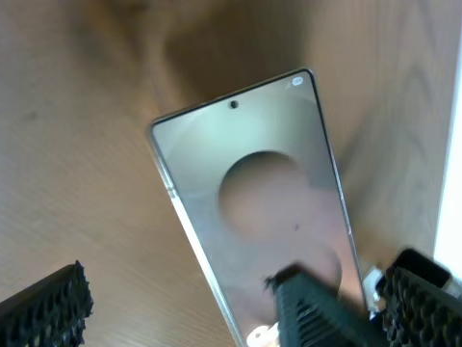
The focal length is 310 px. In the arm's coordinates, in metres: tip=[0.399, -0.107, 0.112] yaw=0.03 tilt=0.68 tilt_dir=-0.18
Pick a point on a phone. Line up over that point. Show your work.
Phone: pixel (243, 152)
Where the gripper would land: (110, 137)
Offset right in the image ≈ 0.037 m
Offset up in the image ≈ 0.011 m, ignoring height (the point only appears below the landing spot because of the viewpoint)
Image right, in the arm's axes = (cos(yaw), sin(yaw)) = (cos(0.03), sin(0.03)) = (1.000, 0.030)
Image up, in the arm's axes = (-sin(yaw), cos(yaw)) = (-0.030, 1.000)
Move = offset right · image right + offset up · image up = 0.037 · (1.000, 0.030) + 0.011 · (-0.030, 1.000) = (0.037, 0.012) m
New position = tip + move = (0.399, -0.107) + (0.037, 0.012) = (0.436, -0.095) m
Distance to move = √(0.037² + 0.012²) = 0.039 m
Lined up to begin with (within 0.02 m)? 0.039 ≥ 0.02, so no
